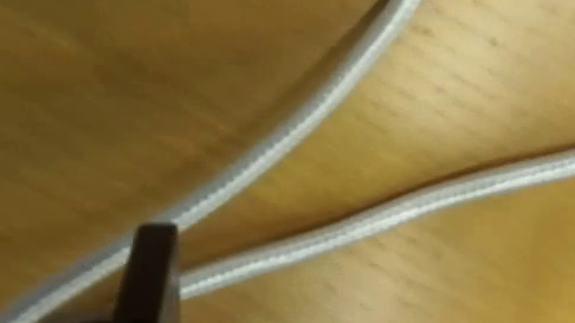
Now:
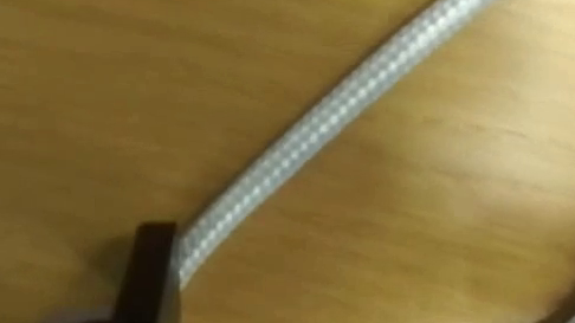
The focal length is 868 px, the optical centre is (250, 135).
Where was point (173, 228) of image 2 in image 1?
on the gripper
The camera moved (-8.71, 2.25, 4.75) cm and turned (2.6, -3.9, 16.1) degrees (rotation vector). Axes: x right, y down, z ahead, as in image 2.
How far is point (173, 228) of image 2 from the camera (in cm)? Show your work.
Match in image 1: it moves with the camera, so can't triangulate
Depth ≈ 15.2 cm
